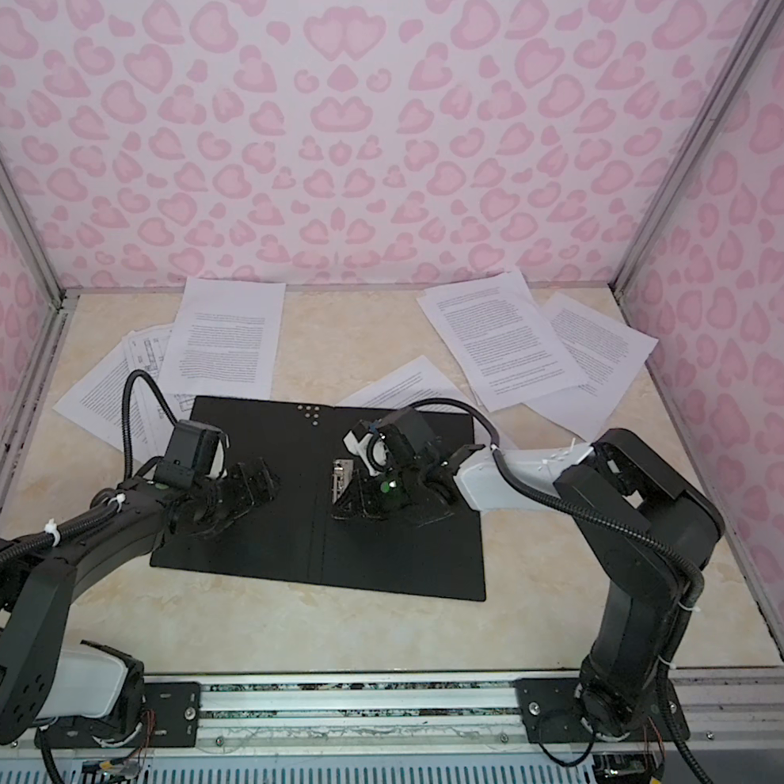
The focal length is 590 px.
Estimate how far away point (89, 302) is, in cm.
123.0
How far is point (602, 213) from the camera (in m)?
1.132
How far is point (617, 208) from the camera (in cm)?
112.5
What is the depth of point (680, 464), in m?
0.979
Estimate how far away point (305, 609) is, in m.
0.834
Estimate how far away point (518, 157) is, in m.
1.040
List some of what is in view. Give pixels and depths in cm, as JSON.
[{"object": "text sheet right corner", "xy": [613, 354], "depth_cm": 111.8}, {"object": "large text sheet", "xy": [500, 335], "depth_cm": 115.3}]
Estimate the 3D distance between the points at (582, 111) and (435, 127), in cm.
23.9
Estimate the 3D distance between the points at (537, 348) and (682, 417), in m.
0.279
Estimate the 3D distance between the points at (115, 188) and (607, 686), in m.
1.040
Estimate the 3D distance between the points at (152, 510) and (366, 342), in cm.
61.6
